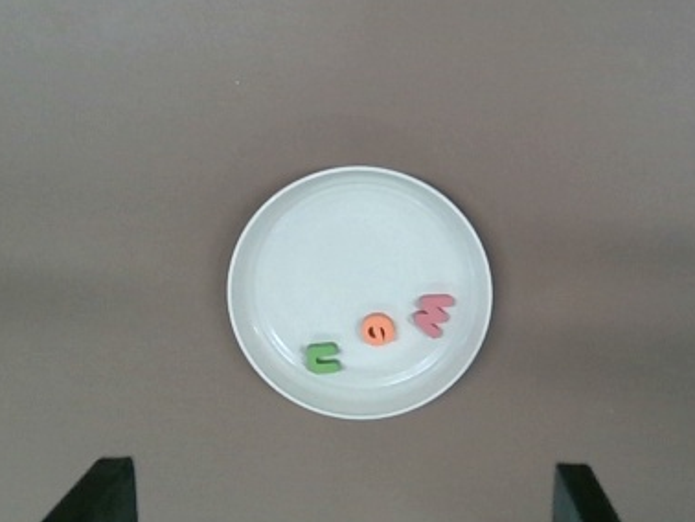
If I drew a straight line from the spot at (440,499) to the beige plate at (339,236), how long would it be (cm)?
=> The Euclidean distance from the spot at (440,499) to the beige plate at (339,236) measures 24.0 centimeters.
Depth reading at the beige plate at (339,236) (cm)?
=> The picture puts the beige plate at (339,236) at a depth of 54.4 centimeters.
How far is the spot at (486,193) from me, looking through this camera (cm)?
=> The spot at (486,193) lies at roughly 53.0 centimeters from the camera.
